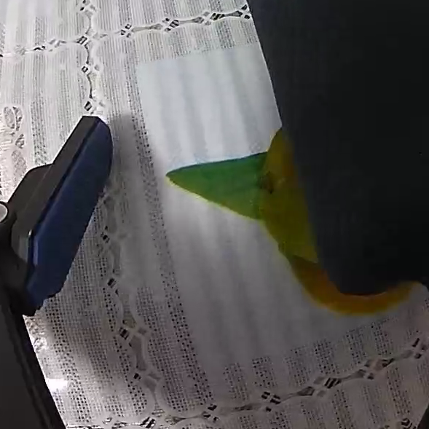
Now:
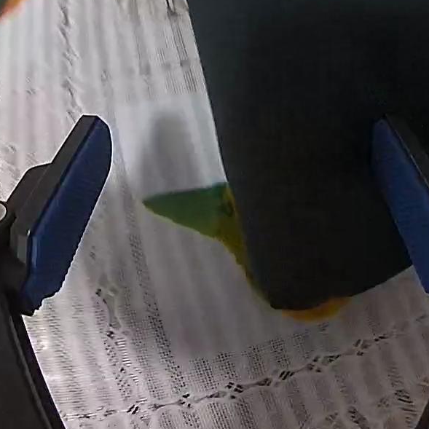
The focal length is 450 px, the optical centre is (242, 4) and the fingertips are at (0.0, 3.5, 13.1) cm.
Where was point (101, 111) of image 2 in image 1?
[119, 72]
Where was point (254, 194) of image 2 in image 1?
[309, 167]
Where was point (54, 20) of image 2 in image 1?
out of view
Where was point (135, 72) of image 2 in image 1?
[160, 26]
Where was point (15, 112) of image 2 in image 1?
[22, 70]
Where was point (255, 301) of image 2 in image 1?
[298, 293]
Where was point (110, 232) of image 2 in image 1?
[127, 211]
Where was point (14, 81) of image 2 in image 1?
[22, 36]
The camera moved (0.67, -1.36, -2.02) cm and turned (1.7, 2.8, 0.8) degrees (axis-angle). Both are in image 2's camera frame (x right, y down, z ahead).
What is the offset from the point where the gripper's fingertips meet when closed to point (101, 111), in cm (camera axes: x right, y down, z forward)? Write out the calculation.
In image 1: (119, 72)
Lens distortion: too large to triangulate
Depth ~ 15.3 cm
Right of the camera ~ -5.1 cm
Down from the camera ~ 3.8 cm
Offset = (right, down, depth) - fingertips = (-5.1, 3.8, 15.3) - (0.0, 3.5, 13.1) = (-5.1, 0.3, 2.2) cm
Between the fingers? no
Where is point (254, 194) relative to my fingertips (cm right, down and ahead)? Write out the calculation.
In image 1: (309, 167)
Lens distortion: significant, but it mostly cancels in the depth
Without the rotation = (309, 167) rotated by (-1.7, -2.8, -0.8) degrees = (290, 180)
Shift in x = 290 - 254 = 36 px
Pixels from centre = 290 - 242 = 48 px
Depth = (focal length * move right - pixels from centre * move ahead) / shift = (450 * 0.67 - 48 * (-2.02)) / 36 = (301.5 - (-96.96)) / 36 = 398.46 / 36 = 11.1 cm
Right of the camera ~ 0.3 cm
Down from the camera ~ 5.0 cm
Offset = (right, down, depth) - fingertips = (0.3, 5.0, 11.1) - (0.0, 3.5, 13.1) = (0.3, 1.5, -2.0) cm
Between the fingers? yes
